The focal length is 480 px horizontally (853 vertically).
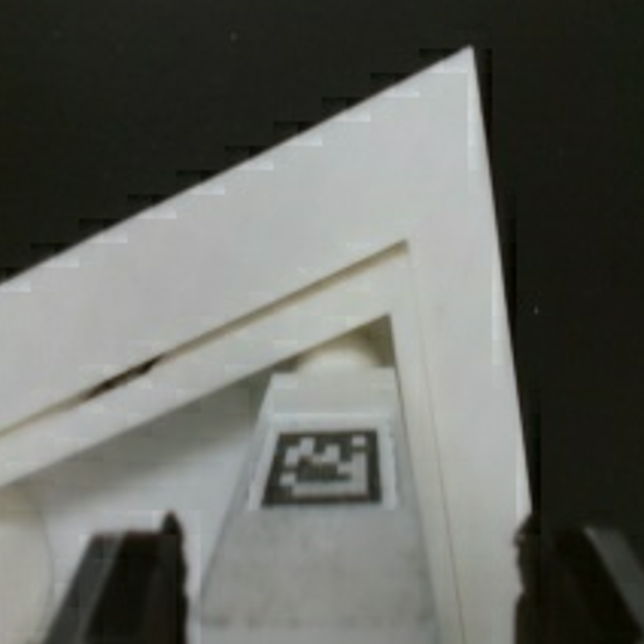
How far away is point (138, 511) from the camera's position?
0.155 m

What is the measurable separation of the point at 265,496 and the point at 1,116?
12.1 cm

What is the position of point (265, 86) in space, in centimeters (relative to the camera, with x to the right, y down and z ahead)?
(-1.6, -3.9, 13.9)

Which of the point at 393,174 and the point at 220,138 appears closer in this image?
the point at 393,174

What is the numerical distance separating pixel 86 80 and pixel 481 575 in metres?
0.135

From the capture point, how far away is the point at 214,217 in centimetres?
11.5

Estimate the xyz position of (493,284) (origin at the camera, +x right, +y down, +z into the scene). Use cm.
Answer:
(4.0, -0.5, 11.2)

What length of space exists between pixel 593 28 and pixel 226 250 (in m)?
0.105

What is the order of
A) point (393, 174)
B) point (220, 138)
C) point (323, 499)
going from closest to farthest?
point (323, 499) → point (393, 174) → point (220, 138)

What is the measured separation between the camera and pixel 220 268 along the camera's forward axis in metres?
0.117

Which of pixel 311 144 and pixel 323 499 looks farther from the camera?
pixel 311 144

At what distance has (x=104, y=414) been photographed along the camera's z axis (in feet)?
0.404

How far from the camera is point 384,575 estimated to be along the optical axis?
63 mm

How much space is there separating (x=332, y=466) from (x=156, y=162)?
0.088 m

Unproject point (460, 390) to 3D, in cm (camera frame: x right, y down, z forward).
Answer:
(3.3, 0.9, 11.5)

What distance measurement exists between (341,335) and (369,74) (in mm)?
45

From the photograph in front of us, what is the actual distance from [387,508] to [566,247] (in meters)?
0.092

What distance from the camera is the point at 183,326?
0.119 meters

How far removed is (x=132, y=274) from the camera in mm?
119

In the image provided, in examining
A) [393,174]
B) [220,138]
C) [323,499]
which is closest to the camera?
[323,499]

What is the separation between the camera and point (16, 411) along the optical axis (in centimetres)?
12.5

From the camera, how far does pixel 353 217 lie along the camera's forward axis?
11.3cm

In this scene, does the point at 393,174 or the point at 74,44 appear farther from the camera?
the point at 74,44
